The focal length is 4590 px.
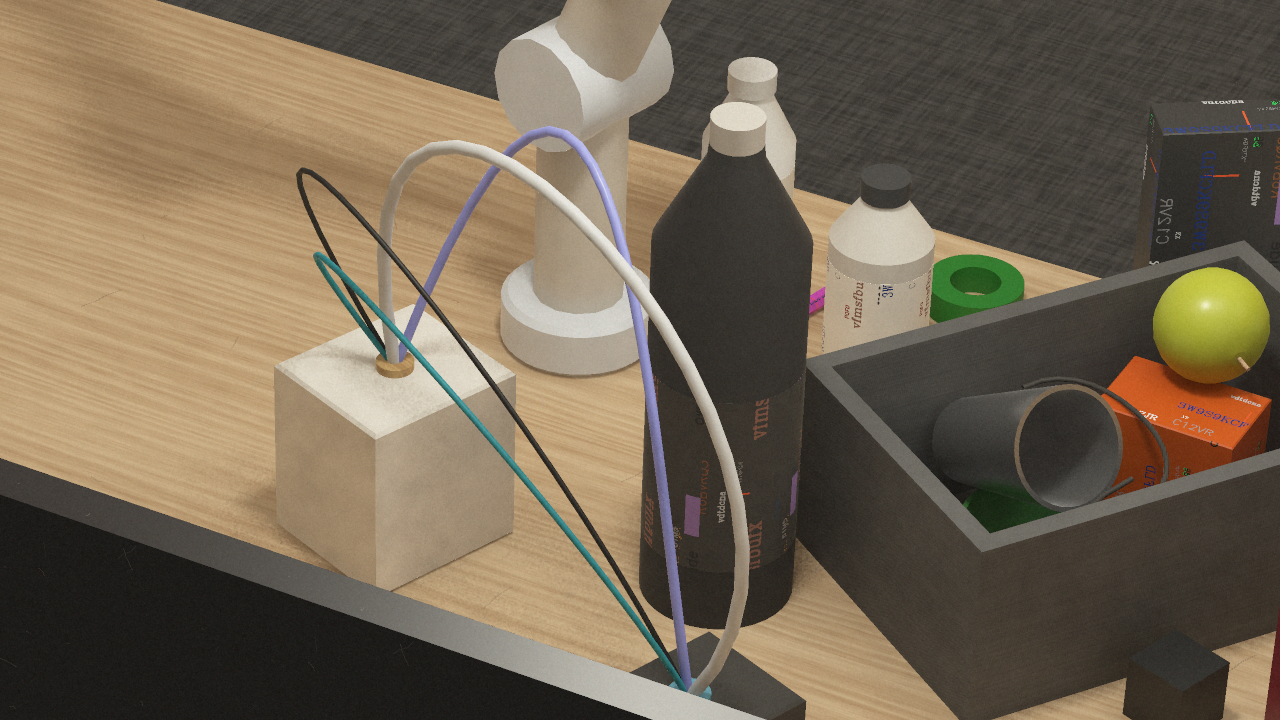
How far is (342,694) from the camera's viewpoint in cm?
172.0

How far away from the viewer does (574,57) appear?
2672mm

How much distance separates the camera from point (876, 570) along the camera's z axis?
2.573m

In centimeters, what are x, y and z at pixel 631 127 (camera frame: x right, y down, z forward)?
(-0.8, -22.2, 438.3)

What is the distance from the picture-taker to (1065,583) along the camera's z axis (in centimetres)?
249.5

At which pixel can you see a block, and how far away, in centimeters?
(1176, 681), 249.5 centimeters

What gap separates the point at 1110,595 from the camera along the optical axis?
2.518 m

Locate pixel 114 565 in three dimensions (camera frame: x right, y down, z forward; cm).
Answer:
(-20.0, 7.8, 174.3)

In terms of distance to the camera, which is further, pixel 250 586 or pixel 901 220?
pixel 901 220

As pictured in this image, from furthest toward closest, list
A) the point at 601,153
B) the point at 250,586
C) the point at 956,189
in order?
the point at 956,189, the point at 601,153, the point at 250,586

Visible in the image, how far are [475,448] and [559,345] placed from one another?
19.1cm

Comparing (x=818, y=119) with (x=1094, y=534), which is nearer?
(x=1094, y=534)

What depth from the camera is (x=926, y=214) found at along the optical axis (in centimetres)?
427.1

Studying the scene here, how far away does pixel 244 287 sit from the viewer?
2.858 metres

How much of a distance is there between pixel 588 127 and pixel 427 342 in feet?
0.563

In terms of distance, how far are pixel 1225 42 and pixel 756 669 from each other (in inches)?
85.24

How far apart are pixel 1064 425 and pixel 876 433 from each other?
133 millimetres

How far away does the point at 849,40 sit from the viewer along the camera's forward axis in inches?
178.38
